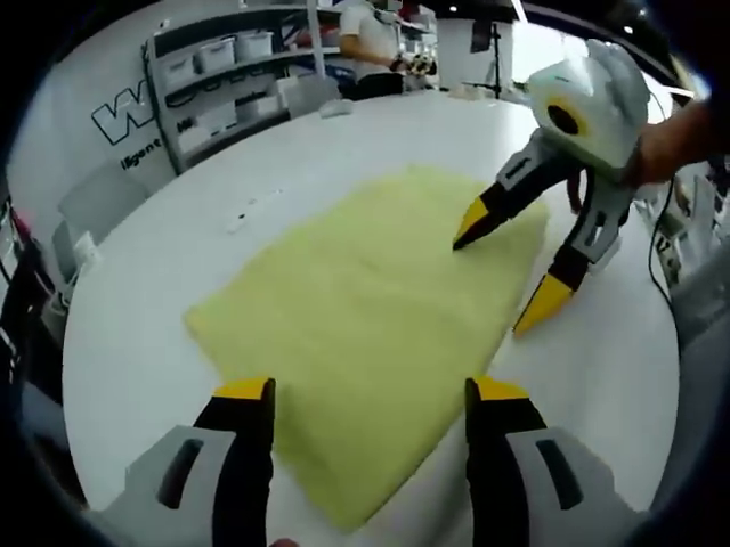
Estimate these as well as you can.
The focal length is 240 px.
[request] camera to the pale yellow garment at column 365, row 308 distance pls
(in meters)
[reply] 0.172m
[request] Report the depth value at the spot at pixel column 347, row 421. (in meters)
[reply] 0.119m
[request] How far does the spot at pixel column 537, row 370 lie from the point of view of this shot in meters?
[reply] 0.125m
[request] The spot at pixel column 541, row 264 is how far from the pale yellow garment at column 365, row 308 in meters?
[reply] 0.168m
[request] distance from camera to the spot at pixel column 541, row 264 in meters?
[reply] 0.186m
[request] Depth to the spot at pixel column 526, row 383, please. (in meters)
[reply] 0.121m
